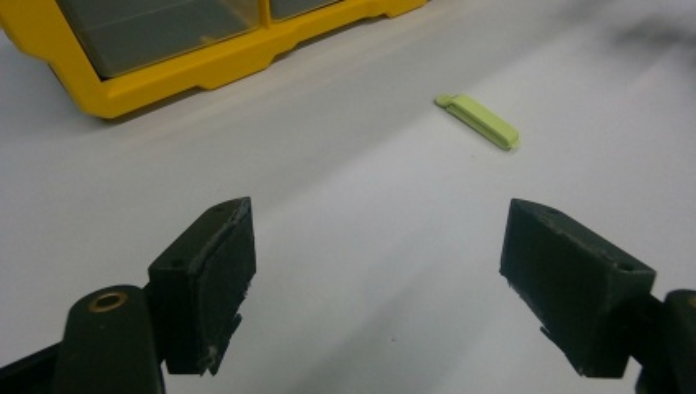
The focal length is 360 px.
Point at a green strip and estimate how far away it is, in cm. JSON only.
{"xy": [478, 120], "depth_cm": 24.9}
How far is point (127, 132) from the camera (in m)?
0.23
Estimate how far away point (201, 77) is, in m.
0.25
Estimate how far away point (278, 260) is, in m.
0.19
